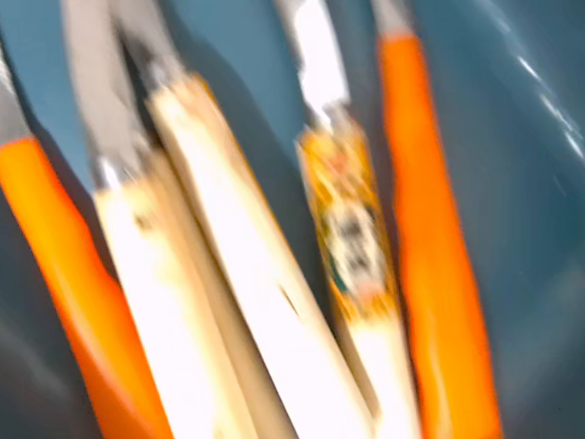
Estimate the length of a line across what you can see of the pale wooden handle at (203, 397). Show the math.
Real span ~ 2.1 cm
Edge pixels: (165, 411), (238, 386)
Apparent span = sqrt((238 - 165)**2 + (411 - 386)**2) = 77 px
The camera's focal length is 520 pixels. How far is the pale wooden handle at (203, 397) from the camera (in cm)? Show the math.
Depth = focal length * real span / apparent span = 520 * 2.1 / 77 = 14.2 cm
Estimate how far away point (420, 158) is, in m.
0.186
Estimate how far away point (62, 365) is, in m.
0.178
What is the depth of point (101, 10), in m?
0.164
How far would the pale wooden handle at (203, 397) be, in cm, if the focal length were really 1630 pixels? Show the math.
Depth = focal length * real span / apparent span = 1630 * 2.1 / 77 = 44.5 cm
